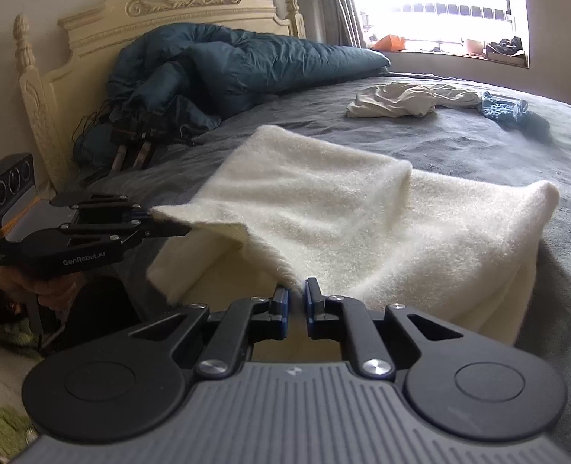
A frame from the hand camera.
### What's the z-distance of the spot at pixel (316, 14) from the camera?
1831 mm

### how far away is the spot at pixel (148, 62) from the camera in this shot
850 mm

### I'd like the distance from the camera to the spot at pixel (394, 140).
463 mm

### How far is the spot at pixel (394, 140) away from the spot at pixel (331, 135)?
145 mm

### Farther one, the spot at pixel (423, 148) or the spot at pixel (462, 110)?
The spot at pixel (462, 110)

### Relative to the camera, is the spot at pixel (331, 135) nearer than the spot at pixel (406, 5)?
Yep

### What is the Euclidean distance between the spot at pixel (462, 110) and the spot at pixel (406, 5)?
2437 mm

